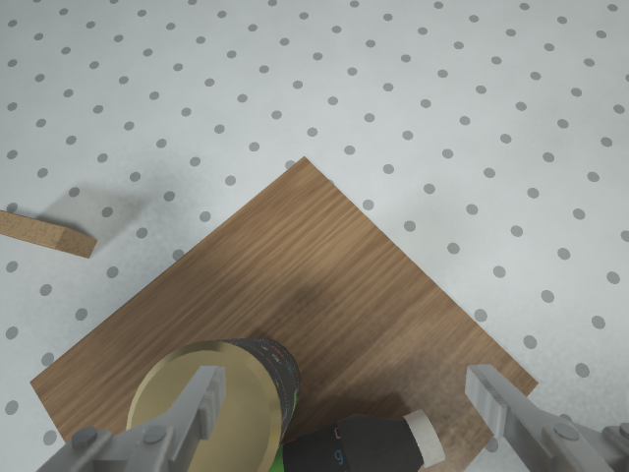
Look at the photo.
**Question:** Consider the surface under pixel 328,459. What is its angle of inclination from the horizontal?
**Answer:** 36°

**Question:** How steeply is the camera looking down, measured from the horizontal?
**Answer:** 73°

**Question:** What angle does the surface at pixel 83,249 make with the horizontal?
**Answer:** 90°

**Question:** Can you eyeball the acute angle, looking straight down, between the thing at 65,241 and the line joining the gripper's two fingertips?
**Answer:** 15°

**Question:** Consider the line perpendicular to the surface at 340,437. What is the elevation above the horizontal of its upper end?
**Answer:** 33°

